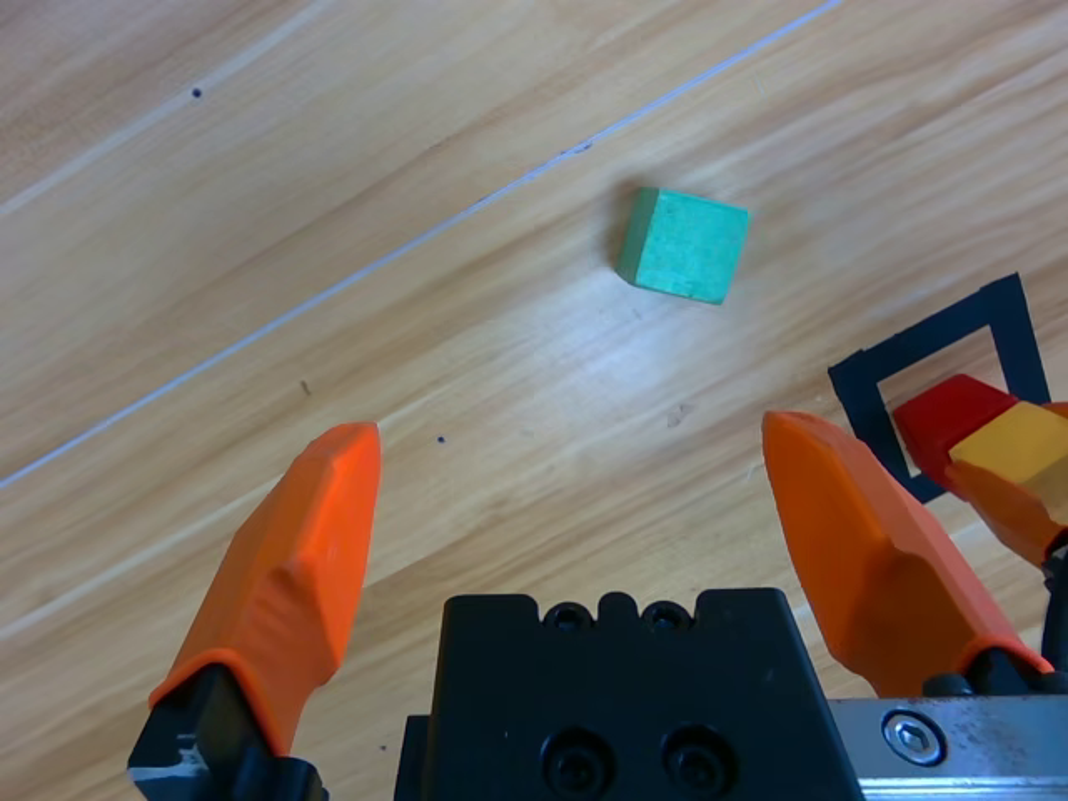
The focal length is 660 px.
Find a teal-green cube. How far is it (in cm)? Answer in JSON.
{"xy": [685, 242], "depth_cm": 26.8}
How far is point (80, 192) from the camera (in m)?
0.285
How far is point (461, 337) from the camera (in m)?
0.317
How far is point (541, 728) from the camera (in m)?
0.065
